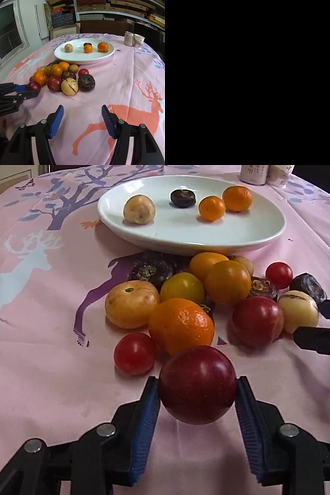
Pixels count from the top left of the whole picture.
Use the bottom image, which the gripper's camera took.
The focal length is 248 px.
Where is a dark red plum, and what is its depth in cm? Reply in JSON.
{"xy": [197, 384], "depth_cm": 10.2}
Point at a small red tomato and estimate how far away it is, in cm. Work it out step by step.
Location: (134, 354)
Edge pixels: (135, 332), (135, 377)
Size in the image = 377 - 332 = 45 px
Physical size ≈ 3.0 cm
Depth = focal length * physical size / size in the image = 248 * 3.0 / 45 = 16.5 cm
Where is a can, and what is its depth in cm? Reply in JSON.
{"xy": [253, 166], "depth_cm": 47.9}
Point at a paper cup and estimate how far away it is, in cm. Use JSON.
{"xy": [282, 168], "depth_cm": 48.3}
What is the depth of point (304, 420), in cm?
15.1
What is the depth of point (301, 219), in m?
0.394
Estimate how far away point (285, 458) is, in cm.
6.4
